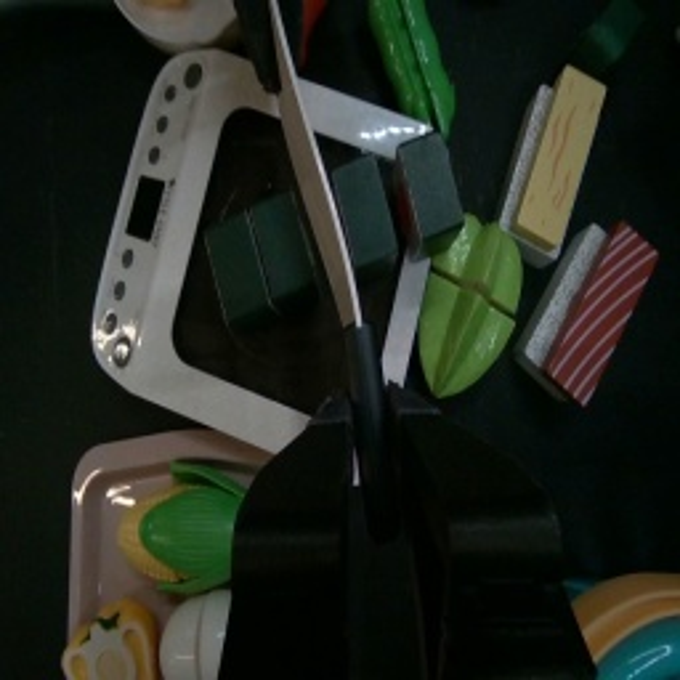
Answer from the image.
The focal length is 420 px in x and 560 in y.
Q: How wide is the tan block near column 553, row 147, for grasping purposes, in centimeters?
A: 4.1 centimeters
